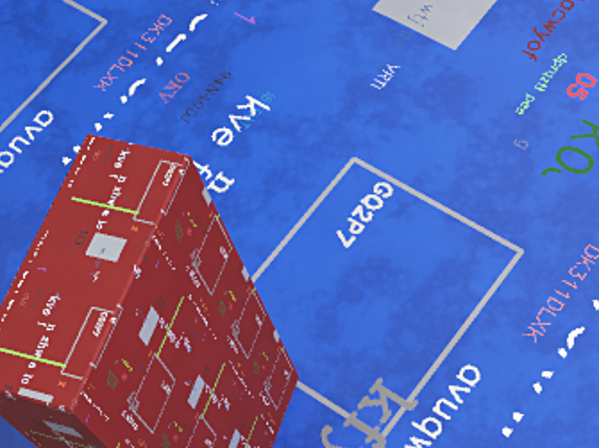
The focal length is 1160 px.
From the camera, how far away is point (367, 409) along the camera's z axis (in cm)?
51.4

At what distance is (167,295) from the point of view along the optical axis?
384mm

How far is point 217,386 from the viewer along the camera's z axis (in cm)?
43.9

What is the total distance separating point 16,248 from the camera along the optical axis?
0.597 metres

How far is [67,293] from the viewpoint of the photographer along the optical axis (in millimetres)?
361
